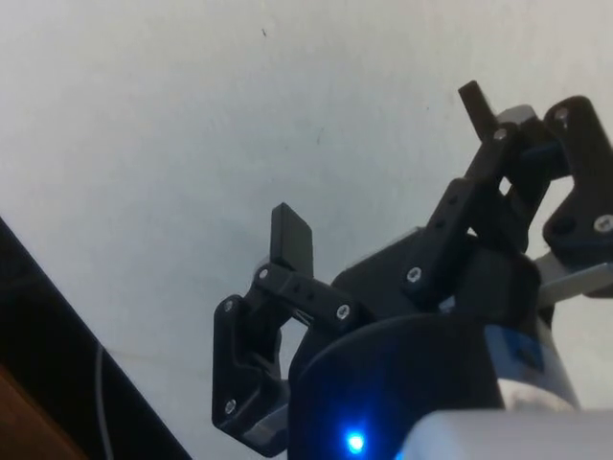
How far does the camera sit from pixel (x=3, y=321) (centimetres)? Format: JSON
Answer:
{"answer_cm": 66.8}
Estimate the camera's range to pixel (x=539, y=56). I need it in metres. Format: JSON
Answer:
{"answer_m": 0.384}
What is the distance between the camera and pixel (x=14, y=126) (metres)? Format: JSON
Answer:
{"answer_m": 0.468}
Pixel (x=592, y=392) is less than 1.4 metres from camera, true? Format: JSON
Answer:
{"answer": true}
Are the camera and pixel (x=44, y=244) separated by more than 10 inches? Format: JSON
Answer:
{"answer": true}
